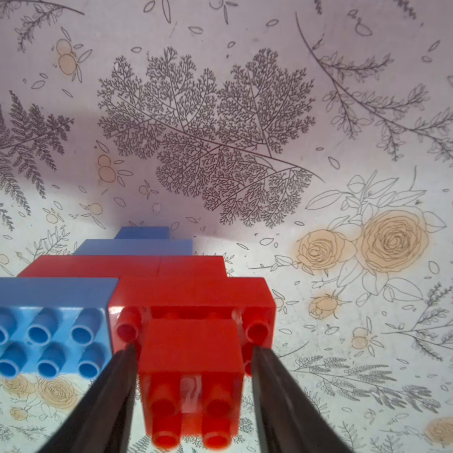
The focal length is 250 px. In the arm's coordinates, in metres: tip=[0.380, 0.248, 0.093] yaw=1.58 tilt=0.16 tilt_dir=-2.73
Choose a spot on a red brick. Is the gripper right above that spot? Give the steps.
Red brick: pixel (191, 376)
Where the gripper would land: (204, 369)
Gap right in the picture ≈ -0.004 m
Gap up in the picture ≈ 0.011 m, after correcting for the viewing angle (in raw pixels, the point is below the landing spot)
Picture right, in the arm's axes = (cos(yaw), sin(yaw)) = (cos(1.58), sin(1.58)) = (-0.009, 1.000)
Picture up, in the arm's axes = (-sin(yaw), cos(yaw)) = (-1.000, -0.009)
Move = gap right × picture right + gap up × picture up = -0.004 × (-0.009, 1.000) + 0.011 × (-1.000, -0.009) = (-0.011, -0.004) m
New position = tip + move = (0.380, 0.248) + (-0.011, -0.004) = (0.369, 0.244) m
Length of the move = √((-0.011)² + (-0.004)²) = 0.012 m
Lined up (within 0.02 m)? 0.012 < 0.02, so yes
